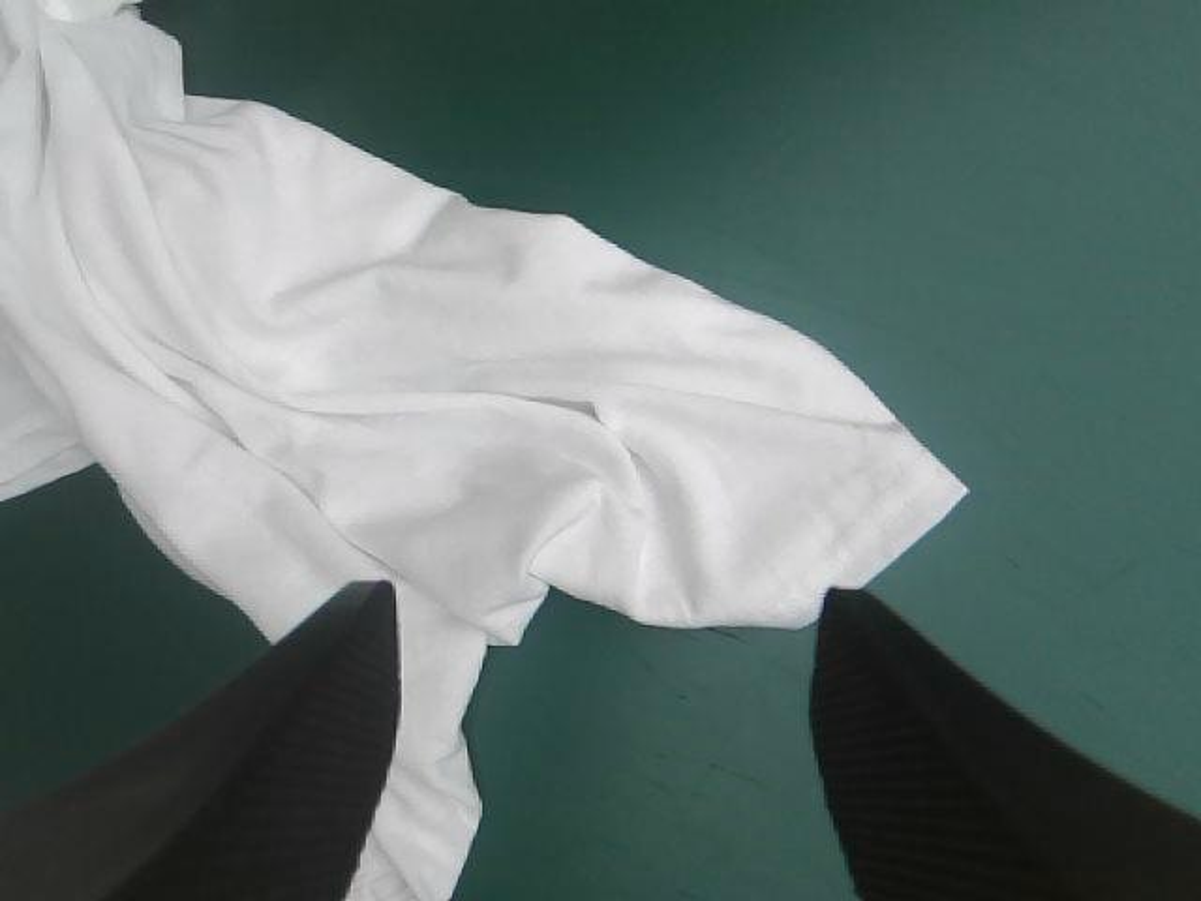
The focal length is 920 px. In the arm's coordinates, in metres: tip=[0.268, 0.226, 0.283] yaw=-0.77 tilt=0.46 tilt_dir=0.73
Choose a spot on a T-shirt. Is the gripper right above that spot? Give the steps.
T-shirt: pixel (565, 432)
Where the gripper would land: (578, 557)
Error right in the picture ≈ -0.005 m
Error up in the picture ≈ 0.043 m
Picture right, in the arm's axes = (cos(yaw), sin(yaw)) = (cos(-0.77), sin(-0.77)) = (0.718, -0.696)
Picture up, in the arm's axes = (-sin(yaw), cos(yaw)) = (0.696, 0.718)
Move = error right × picture right + error up × picture up = -0.005 × (0.718, -0.696) + 0.043 × (0.696, 0.718) = (0.026, 0.034) m
New position = tip + move = (0.268, 0.226) + (0.026, 0.034) = (0.294, 0.260) m
Distance to move = √(0.026² + 0.034²) = 0.043 m
Lined up (within 0.02 m)? 0.043 ≥ 0.02, so no
